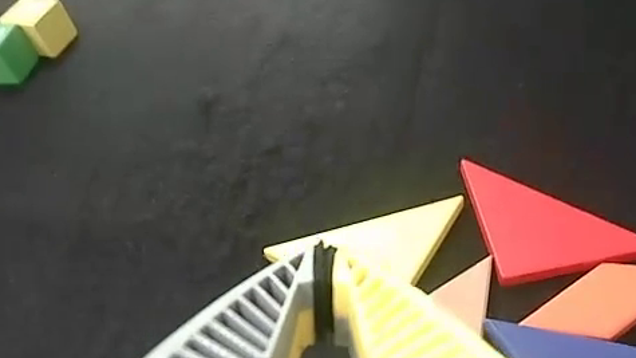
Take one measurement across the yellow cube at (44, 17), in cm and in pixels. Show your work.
Physical size: about 3.3 cm
Edges: (29, 37), (60, 0)
Apparent size = sqrt((60 - 29)^2 + (37 - 0)^2) = 48 px
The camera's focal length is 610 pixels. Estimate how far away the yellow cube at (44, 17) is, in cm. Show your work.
Distance from the camera = focal length * physical size / apparent size = 610 * 3.3 / 48 = 41.9 cm
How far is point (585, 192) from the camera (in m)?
0.291
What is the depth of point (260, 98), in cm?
36.4
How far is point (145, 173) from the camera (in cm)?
33.6
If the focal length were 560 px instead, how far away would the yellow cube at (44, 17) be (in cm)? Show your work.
Distance from the camera = focal length * physical size / apparent size = 560 * 3.3 / 48 = 38.5 cm
